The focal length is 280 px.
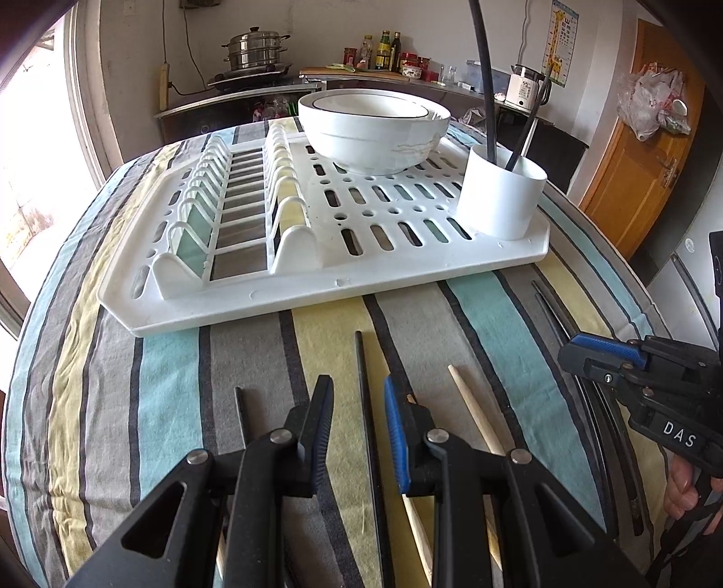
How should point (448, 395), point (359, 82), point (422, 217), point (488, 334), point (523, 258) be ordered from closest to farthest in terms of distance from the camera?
point (448, 395) < point (488, 334) < point (523, 258) < point (422, 217) < point (359, 82)

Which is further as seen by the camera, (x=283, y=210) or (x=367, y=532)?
(x=283, y=210)

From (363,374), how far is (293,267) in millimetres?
75

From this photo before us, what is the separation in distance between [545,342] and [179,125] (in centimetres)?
150.9

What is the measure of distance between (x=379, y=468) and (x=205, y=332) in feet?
0.401

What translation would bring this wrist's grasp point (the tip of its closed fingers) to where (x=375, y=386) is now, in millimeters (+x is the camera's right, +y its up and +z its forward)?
(9, -3, 8)

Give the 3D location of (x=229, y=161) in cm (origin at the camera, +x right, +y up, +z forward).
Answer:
(-15.5, 18.1, 27.7)

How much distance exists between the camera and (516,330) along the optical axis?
164mm

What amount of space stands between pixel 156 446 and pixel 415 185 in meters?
0.300

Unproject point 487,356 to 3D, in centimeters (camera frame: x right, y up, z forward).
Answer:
(7.8, -2.7, 15.2)

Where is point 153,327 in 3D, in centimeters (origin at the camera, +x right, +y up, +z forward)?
(-11.9, -1.0, 13.1)

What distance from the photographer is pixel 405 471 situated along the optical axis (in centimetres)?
6.7

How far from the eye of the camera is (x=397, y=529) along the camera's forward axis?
9.5 cm

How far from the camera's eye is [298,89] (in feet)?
2.649

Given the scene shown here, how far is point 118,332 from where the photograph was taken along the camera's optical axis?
142mm

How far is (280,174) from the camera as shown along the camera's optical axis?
0.202 meters

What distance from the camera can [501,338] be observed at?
0.160 meters

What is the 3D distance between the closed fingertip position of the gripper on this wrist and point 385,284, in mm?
63

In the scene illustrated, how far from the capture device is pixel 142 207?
0.212m

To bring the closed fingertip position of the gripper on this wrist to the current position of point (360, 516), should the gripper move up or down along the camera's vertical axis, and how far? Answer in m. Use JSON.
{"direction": "down", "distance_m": 0.056}

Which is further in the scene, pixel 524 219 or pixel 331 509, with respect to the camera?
pixel 524 219

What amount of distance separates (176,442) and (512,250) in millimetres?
259

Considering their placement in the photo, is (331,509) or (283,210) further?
(283,210)

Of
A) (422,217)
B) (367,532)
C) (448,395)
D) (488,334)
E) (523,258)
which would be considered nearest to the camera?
(367,532)

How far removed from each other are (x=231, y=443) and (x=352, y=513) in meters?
0.066

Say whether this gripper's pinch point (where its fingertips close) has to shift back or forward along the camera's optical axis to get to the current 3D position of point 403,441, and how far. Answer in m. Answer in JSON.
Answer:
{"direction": "back", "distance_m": 0.055}

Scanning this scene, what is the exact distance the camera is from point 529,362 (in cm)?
15.0
